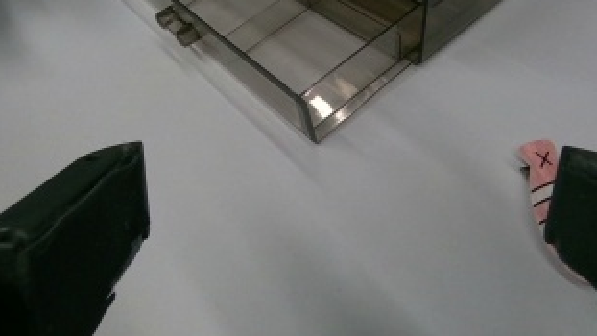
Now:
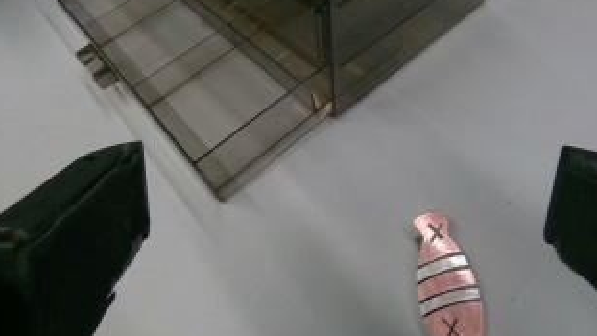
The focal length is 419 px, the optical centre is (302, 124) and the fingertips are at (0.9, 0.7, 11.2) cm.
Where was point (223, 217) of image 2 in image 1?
[319, 157]
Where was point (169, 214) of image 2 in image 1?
[263, 158]
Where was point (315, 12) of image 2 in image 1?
out of view
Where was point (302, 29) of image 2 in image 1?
out of view
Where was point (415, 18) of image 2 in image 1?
out of view
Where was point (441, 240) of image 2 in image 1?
[550, 166]
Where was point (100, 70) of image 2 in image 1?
[182, 28]
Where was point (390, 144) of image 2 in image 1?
[479, 87]
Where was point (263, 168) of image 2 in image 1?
[354, 112]
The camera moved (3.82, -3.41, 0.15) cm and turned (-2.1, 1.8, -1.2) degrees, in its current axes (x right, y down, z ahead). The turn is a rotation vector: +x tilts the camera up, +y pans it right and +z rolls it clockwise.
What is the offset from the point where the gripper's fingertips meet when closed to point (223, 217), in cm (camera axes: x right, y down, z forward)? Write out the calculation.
Match in image 1: (319, 157)
Lens distortion: small
Without the rotation = (319, 157) rotated by (2.1, -1.8, 1.2) degrees = (305, 142)
Shift in x = 305 - 223 = 82 px
Pixels from centre = 305 - 302 = 3 px
Depth = (focal length * move right - pixels from centre * move ahead) / shift = (419 * 3.82 - 3 * 0.15) / 82 = (1600.58 - 0.45) / 82 = 1600.13 / 82 = 19.5 cm
Right of the camera = (x - centre x) * depth / focal length = (223 - 302) * 19.5 / 419 = -3.7 cm
Down from the camera = (y - centre y) * depth / focal length = (217 - 124) * 19.5 / 419 = 4.3 cm
Offset = (right, down, depth) - fingertips = (-3.7, 4.3, 19.5) - (0.9, 0.7, 11.2) = (-4.6, 3.6, 8.3) cm
Is that point where the fingertips would close? no
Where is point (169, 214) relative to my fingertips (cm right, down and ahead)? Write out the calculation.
Match in image 1: (263, 158)
Lens distortion: small
Without the rotation = (263, 158) rotated by (2.1, -1.8, 1.2) degrees = (249, 142)
Shift in x = 249 - 169 = 80 px
Pixels from centre = 249 - 302 = -53 px
Depth = (focal length * move right - pixels from centre * move ahead) / shift = (419 * 3.82 - (-53) * 0.15) / 80 = (1600.58 - (-7.95)) / 80 = 1608.53 / 80 = 20.1 cm
Right of the camera = (x - centre x) * depth / focal length = (169 - 302) * 20.1 / 419 = -6.4 cm
Down from the camera = (y - centre y) * depth / focal length = (214 - 124) * 20.1 / 419 = 4.3 cm
Offset = (right, down, depth) - fingertips = (-6.4, 4.3, 20.1) - (0.9, 0.7, 11.2) = (-7.3, 3.6, 8.9) cm
Is that point where the fingertips would close? no
